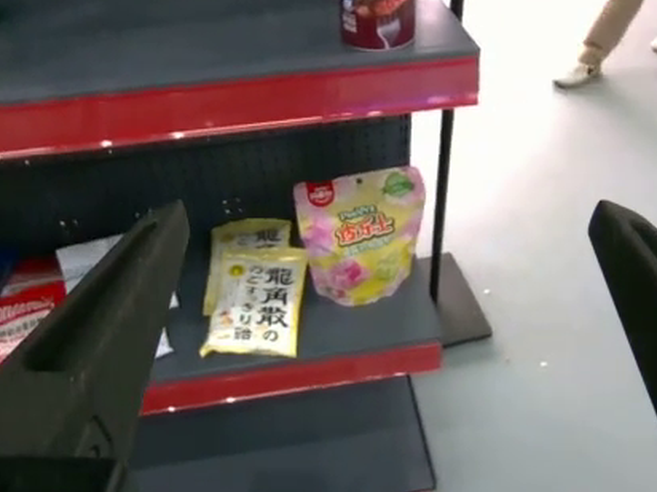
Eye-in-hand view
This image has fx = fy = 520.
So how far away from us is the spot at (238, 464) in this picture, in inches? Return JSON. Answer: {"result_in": 40.7}
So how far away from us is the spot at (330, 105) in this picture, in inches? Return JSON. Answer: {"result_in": 16.8}
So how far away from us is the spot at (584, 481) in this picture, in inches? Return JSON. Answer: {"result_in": 44.2}
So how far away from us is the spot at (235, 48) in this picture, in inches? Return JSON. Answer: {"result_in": 18.0}
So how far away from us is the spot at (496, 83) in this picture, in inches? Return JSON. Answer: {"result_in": 84.7}
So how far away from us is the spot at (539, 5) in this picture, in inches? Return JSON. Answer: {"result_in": 101.7}
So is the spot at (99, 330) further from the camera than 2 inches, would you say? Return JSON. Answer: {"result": true}
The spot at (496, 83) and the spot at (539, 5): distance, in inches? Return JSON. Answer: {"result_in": 30.7}
